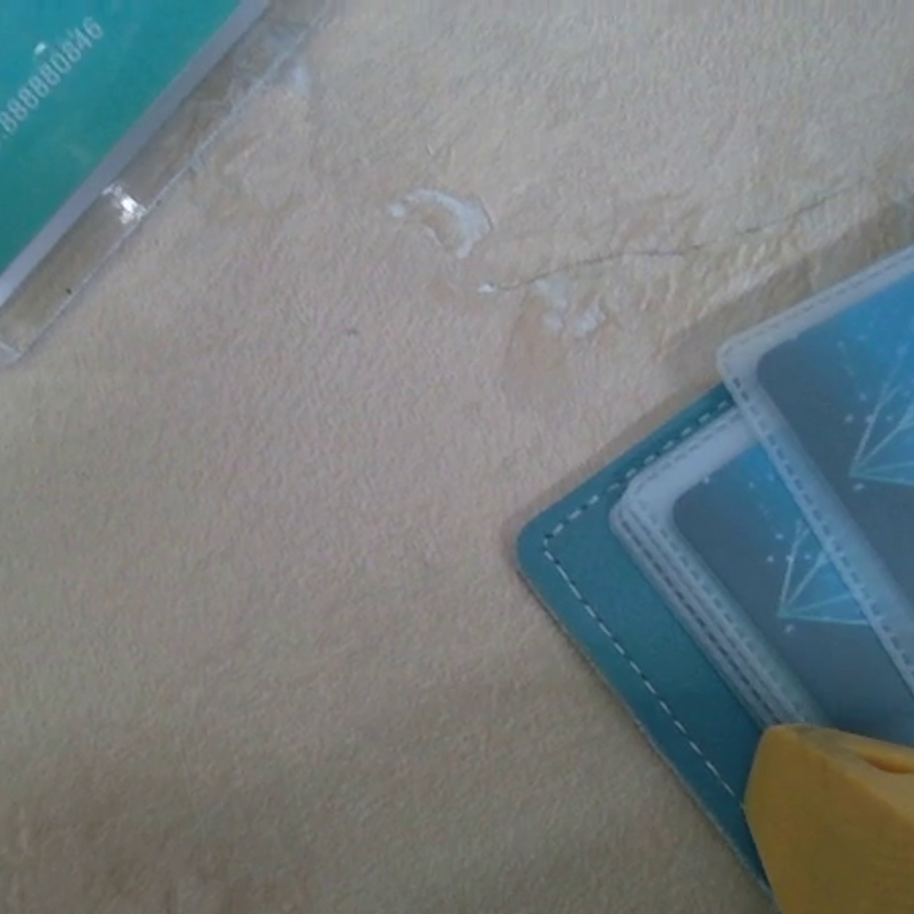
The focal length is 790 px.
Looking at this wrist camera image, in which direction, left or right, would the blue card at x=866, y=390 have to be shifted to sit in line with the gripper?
left
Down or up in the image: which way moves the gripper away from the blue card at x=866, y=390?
down
